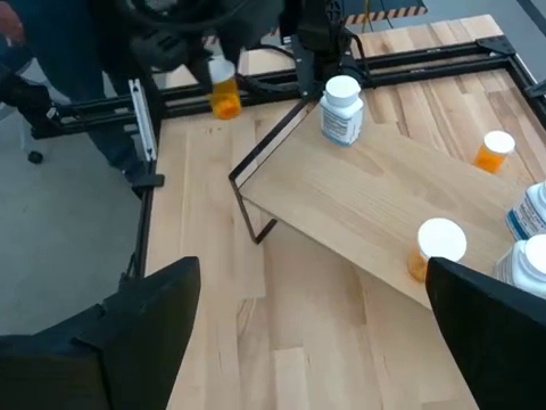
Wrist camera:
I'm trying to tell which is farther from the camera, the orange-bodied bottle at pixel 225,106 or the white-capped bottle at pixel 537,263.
That's the orange-bodied bottle.
